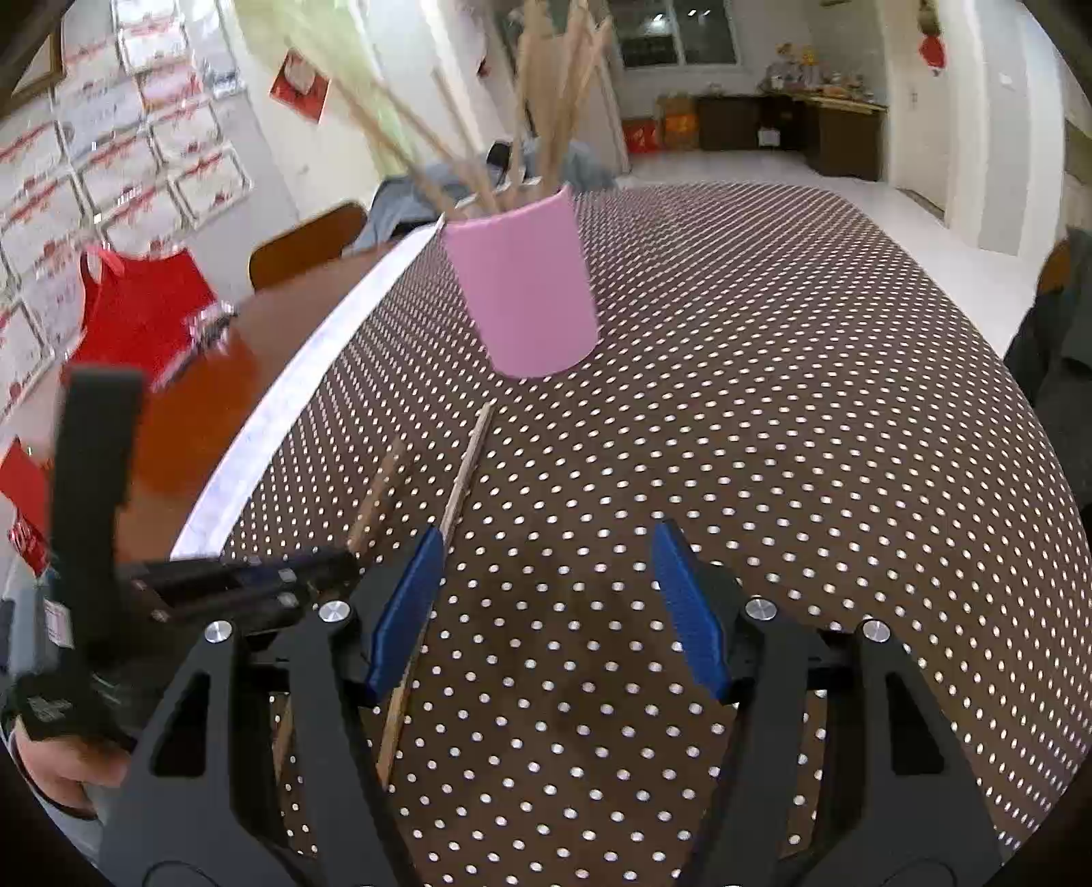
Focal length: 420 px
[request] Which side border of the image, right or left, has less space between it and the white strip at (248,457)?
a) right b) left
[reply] b) left
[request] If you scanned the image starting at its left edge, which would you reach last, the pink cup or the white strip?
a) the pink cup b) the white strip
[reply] a) the pink cup
